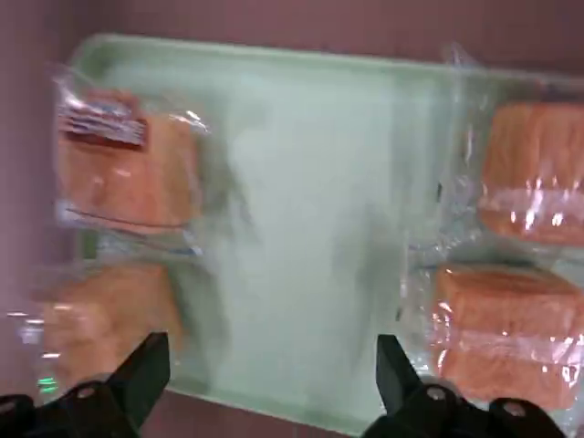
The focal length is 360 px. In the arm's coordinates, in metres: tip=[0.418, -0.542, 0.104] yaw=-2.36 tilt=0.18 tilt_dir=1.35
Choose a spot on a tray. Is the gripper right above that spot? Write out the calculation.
Tray: at (301, 229)
Where the gripper would land: (306, 262)
Error right in the picture ≈ -0.004 m
Error up in the picture ≈ 0.025 m
Picture right, in the arm's axes = (cos(yaw), sin(yaw)) = (cos(-2.36), sin(-2.36)) = (-0.710, -0.704)
Picture up, in the arm's axes = (-sin(yaw), cos(yaw)) = (0.704, -0.710)
Move = error right × picture right + error up × picture up = -0.004 × (-0.710, -0.704) + 0.025 × (0.704, -0.710) = (0.020, -0.015) m
Goal = tip + move = (0.418, -0.542) + (0.020, -0.015) = (0.438, -0.557) m
Length of the move = √(0.020² + (-0.015)²) = 0.025 m
Lined up (within 0.02 m)? 0.025 ≥ 0.02, so no
